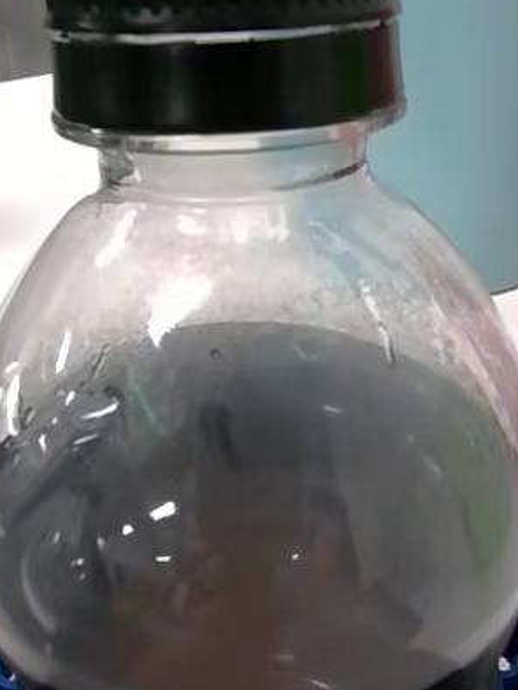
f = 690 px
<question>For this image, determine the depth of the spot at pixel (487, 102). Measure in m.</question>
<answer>0.279</answer>
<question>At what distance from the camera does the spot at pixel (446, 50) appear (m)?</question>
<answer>0.266</answer>
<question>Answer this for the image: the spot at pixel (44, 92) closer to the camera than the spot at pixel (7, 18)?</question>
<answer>yes</answer>
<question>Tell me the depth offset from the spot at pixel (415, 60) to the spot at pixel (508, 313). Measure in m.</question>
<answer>0.056</answer>
